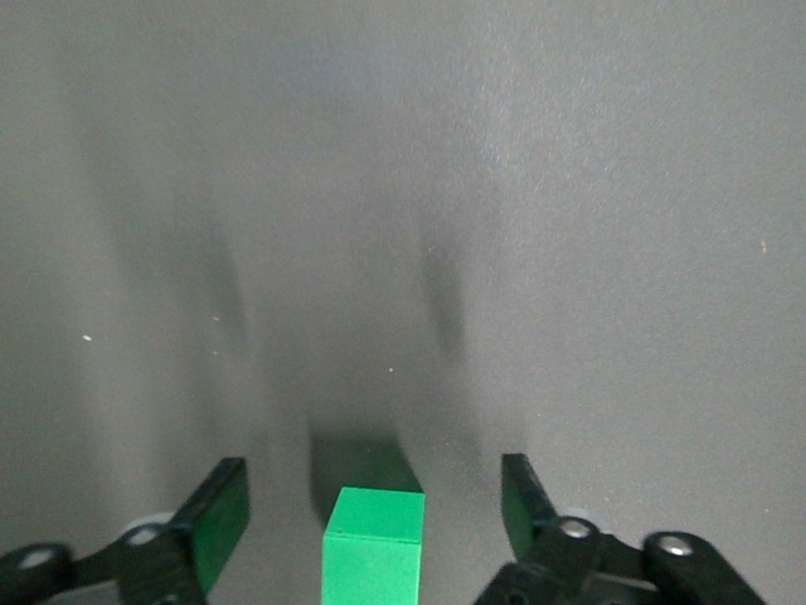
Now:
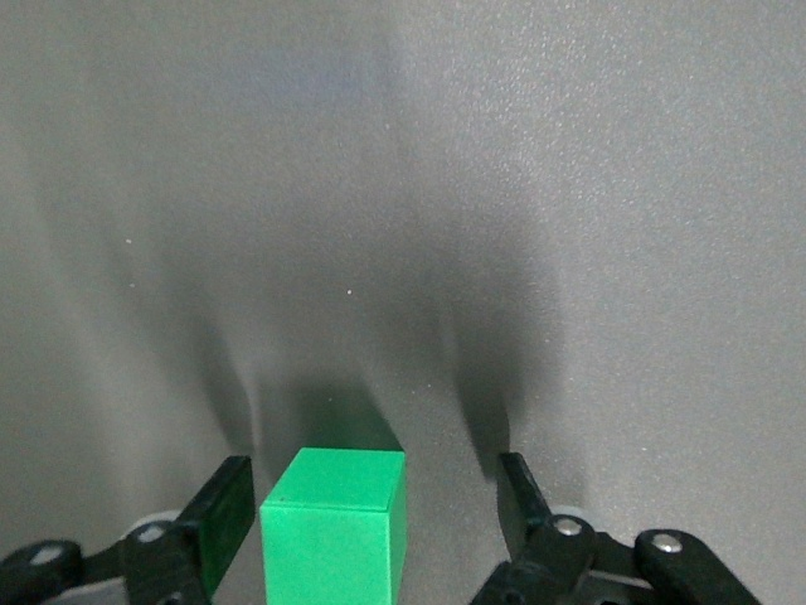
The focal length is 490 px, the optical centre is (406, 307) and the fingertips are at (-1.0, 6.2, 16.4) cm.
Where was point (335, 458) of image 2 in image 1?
[372, 496]
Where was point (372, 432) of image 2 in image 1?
[399, 476]
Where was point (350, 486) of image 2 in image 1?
[388, 521]
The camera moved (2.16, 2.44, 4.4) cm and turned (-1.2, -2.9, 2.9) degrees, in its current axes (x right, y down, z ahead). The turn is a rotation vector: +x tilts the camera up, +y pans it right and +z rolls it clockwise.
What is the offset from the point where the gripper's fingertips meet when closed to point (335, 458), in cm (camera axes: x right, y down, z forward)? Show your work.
In image 1: (372, 496)
Lens distortion: small
With the camera's turn undone = (372, 496) rotated by (1.2, 2.9, -2.9) degrees = (406, 485)
Disparity in x = 406 - 335 = 71 px
Pixels from centre = 406 - 406 = 0 px
Depth = (focal length · move right - pixels from centre · move ahead) / disparity = (490 · 2.16 - 0 · 4.4) / 71 = (1058.4 - 0) / 71 = 1058.4 / 71 = 14.9 cm
Right of the camera = (x - centre x) · depth / focal length = (335 - 406) · 14.9 / 490 = -2.2 cm
Down from the camera = (y - centre y) · depth / focal length = (458 - 307) · 14.9 / 490 = 4.6 cm
From the fingertips = (right, down, depth) - fingertips = (-2.2, 4.6, 14.9) - (-1.0, 6.2, 16.4) = (-1.2, -1.6, -1.5) cm
Between the fingers? maybe
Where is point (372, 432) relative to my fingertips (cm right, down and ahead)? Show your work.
In image 1: (399, 476)
Lens distortion: small
With the camera's turn undone = (399, 476) rotated by (1.2, 2.9, -2.9) degrees = (432, 464)
Disparity in x = 432 - 372 = 60 px
Pixels from centre = 432 - 406 = 26 px
Depth = (focal length · move right - pixels from centre · move ahead) / disparity = (490 · 2.16 - 26 · 4.4) / 60 = (1058.4 - 114.4) / 60 = 944 / 60 = 15.7 cm
Right of the camera = (x - centre x) · depth / focal length = (372 - 406) · 15.7 / 490 = -1.1 cm
Down from the camera = (y - centre y) · depth / focal length = (432 - 307) · 15.7 / 490 = 4.0 cm
From the fingertips = (right, down, depth) - fingertips = (-1.1, 4.0, 15.7) - (-1.0, 6.2, 16.4) = (-0.1, -2.2, -0.7) cm
Between the fingers? no
